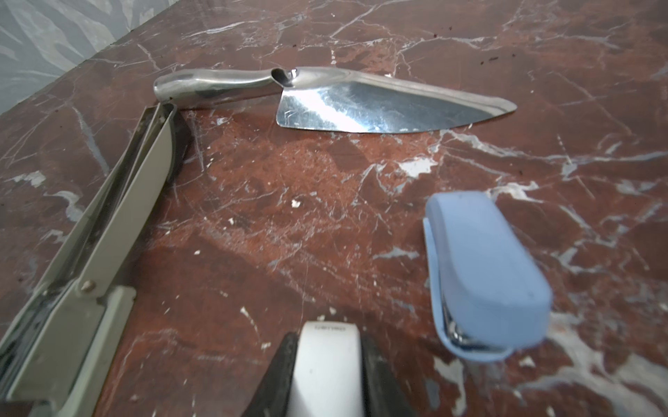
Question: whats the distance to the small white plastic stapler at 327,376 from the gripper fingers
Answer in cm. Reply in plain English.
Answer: The small white plastic stapler at 327,376 sits 2.3 cm from the gripper's fingertips.

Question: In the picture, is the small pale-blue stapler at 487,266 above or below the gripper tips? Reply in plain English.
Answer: In the picture, the small pale-blue stapler at 487,266 is above the gripper tips.

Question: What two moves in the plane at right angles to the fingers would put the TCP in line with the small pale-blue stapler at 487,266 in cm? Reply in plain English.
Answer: Lining the jaws up with the small pale-blue stapler at 487,266 requires a translation of 5.2 cm right and 3.9 cm up.

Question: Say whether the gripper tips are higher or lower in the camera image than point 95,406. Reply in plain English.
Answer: In the camera image, the gripper tips appear higher than point 95,406.

